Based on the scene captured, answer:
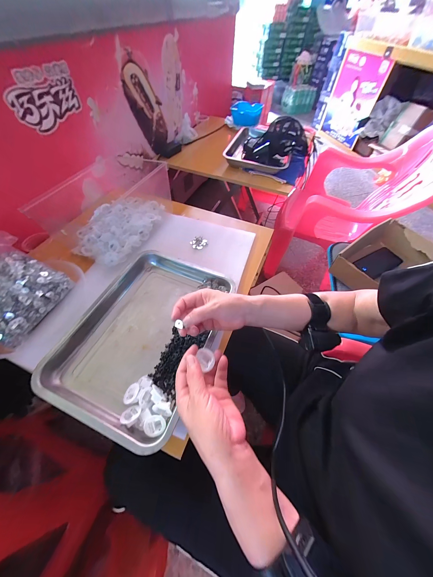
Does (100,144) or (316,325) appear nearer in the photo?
(316,325)

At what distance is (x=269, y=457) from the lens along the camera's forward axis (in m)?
0.39

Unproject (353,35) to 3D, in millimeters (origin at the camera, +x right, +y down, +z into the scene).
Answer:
(1125, -2081, 1673)

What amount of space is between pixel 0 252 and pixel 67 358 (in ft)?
0.95

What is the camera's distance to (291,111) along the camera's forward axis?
2132 millimetres

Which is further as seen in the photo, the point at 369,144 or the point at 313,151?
the point at 369,144

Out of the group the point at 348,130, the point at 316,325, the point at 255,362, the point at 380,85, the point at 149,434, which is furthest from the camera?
the point at 348,130

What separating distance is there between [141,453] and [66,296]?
383 millimetres

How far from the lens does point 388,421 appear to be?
19.6 cm

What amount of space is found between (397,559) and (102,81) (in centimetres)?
102.5

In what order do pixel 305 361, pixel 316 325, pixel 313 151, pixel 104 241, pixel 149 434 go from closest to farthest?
pixel 149 434 < pixel 316 325 < pixel 305 361 < pixel 104 241 < pixel 313 151

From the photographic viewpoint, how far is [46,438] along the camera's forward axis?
650 millimetres

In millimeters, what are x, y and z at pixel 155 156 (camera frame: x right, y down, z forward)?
(-273, -592, 910)

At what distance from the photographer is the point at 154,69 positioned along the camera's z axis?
29.44 inches

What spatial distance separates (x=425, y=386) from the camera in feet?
0.60

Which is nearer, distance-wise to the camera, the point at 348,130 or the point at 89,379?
the point at 89,379

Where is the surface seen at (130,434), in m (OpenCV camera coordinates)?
(-0.134, 0.229, 0.318)

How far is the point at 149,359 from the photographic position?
1.376 feet

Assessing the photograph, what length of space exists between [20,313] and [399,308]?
26.66 inches

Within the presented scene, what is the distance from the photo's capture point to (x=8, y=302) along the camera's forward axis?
41.6 centimetres

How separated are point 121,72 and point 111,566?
140.7 centimetres

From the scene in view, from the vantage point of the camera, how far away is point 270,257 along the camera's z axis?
1.16 metres

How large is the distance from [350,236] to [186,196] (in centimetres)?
103.0
